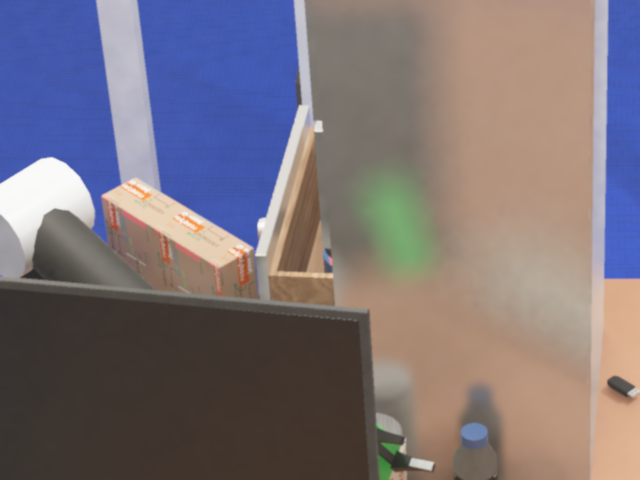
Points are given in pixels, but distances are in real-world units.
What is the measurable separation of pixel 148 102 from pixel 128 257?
6.148 feet

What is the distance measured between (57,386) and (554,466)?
25.07 inches

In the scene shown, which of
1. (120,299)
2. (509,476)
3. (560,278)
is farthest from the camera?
(509,476)

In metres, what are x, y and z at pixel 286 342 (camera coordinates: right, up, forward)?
(-0.032, -0.098, 2.151)

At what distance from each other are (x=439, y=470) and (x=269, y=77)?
8.635ft

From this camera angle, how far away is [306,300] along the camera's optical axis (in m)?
2.51

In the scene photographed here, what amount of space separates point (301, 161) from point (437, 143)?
1.205 feet

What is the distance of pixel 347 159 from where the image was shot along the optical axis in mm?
2374

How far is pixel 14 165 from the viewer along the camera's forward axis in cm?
491.5

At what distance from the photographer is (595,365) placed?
263.3 cm

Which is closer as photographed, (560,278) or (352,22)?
(352,22)

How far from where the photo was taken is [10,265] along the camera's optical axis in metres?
2.56

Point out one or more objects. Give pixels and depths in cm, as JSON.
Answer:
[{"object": "bottle", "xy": [475, 455], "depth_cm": 252.1}]

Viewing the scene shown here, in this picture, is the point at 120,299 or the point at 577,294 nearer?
the point at 120,299

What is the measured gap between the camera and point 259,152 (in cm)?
489.6

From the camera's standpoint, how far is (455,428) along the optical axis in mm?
2569

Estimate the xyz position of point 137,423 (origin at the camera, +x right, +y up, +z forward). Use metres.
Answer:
(-0.184, -0.185, 2.257)

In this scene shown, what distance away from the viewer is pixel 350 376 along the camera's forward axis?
215.7 centimetres
